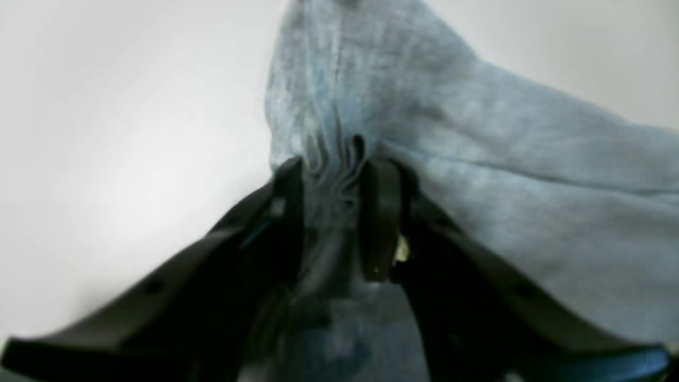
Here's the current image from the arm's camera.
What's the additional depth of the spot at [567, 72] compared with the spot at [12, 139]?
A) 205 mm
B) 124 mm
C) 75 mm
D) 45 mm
D) 45 mm

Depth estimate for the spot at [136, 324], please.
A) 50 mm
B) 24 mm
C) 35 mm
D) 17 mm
A) 50 mm

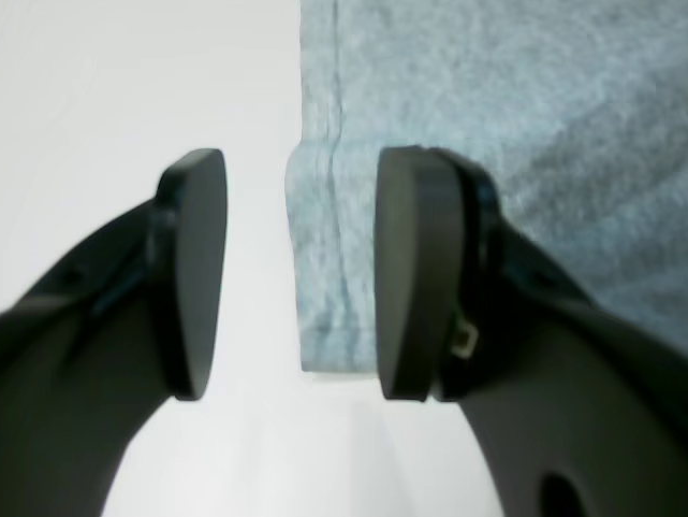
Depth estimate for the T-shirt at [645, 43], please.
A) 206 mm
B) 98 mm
A) 206 mm

